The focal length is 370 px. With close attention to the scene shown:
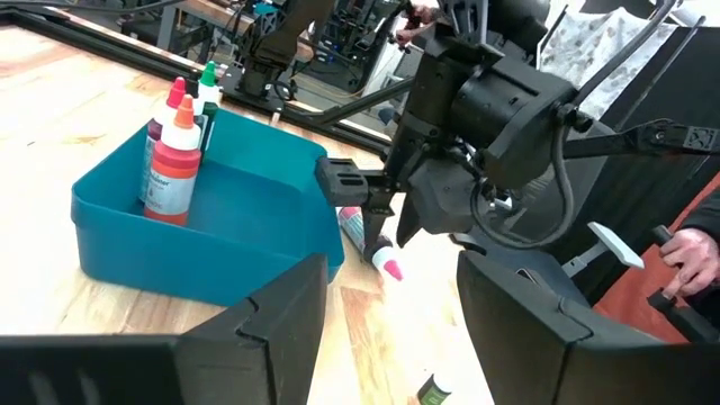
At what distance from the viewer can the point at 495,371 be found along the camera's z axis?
81 mm

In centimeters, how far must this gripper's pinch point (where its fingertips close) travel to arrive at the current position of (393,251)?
30.0

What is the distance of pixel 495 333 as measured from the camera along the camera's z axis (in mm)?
81

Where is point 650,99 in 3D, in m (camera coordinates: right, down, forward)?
(1.326, -0.489, 1.656)

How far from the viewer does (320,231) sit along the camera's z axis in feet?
1.19

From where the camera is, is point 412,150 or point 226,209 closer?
point 412,150

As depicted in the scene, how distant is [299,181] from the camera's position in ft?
1.62

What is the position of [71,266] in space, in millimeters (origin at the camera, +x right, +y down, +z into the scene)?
(-206, 43, 255)

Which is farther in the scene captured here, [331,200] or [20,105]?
[20,105]

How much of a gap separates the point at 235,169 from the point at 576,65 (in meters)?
2.54

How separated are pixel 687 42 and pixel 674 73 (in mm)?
132

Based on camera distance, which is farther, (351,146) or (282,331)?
(351,146)

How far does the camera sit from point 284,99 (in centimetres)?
71.5

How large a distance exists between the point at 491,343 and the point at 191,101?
28.0 centimetres

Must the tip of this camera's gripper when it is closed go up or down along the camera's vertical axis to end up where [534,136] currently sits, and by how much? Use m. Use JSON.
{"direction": "up", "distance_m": 0.064}

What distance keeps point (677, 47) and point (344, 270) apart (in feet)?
6.54

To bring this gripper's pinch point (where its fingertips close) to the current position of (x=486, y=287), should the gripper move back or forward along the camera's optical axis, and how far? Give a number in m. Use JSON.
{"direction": "back", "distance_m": 0.025}

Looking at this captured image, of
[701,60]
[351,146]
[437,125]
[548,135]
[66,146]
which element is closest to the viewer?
[548,135]

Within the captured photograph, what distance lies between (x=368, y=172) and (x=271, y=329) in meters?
0.28

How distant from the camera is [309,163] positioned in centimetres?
48.5

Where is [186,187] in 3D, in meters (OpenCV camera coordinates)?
(-0.147, -0.016, 0.304)

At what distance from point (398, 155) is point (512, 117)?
11.8cm

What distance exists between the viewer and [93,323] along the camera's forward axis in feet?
0.75

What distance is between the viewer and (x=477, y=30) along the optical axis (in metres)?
0.25

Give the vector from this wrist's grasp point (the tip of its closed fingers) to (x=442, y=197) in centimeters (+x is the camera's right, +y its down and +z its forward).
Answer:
(5.5, -2.6, 18.5)

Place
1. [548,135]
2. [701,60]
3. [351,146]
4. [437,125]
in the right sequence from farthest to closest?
[701,60] → [351,146] → [437,125] → [548,135]

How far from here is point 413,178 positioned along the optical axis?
31.4cm
